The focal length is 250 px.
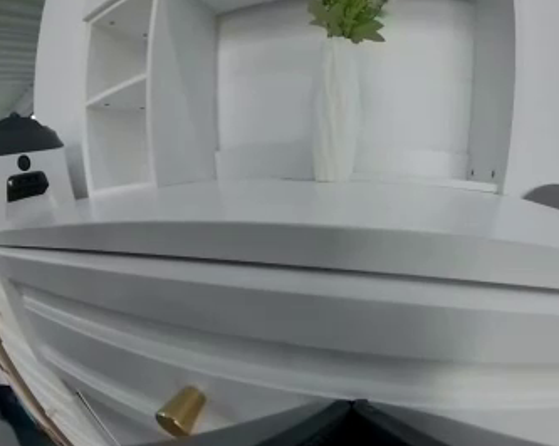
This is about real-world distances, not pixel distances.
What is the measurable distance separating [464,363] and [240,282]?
0.330 feet

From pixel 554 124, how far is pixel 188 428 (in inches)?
33.93

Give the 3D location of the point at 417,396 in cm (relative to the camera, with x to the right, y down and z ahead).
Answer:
(5.6, 7.3, 8.0)

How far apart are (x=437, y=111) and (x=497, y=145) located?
220 mm

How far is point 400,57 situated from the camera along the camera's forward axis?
541 millimetres

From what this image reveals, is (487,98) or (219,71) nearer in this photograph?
(487,98)

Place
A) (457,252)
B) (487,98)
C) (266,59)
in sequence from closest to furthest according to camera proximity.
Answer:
(457,252)
(487,98)
(266,59)

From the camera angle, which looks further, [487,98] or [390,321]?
[487,98]

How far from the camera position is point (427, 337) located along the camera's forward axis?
0.077 m

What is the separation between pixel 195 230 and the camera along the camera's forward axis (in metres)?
0.115

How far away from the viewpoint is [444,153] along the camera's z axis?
1.722ft

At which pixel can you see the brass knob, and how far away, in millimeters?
(178, 411), 112 millimeters

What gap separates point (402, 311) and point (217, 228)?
3.21 inches

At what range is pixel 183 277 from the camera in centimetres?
11.5

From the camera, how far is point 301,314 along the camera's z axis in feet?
0.310

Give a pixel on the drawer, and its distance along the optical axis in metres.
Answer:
(361, 341), 0.086 metres

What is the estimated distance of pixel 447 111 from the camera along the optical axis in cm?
51.7

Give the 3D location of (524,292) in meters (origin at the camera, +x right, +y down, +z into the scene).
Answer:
(0.095, 0.023, 0.067)

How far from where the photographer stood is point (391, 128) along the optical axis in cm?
57.8
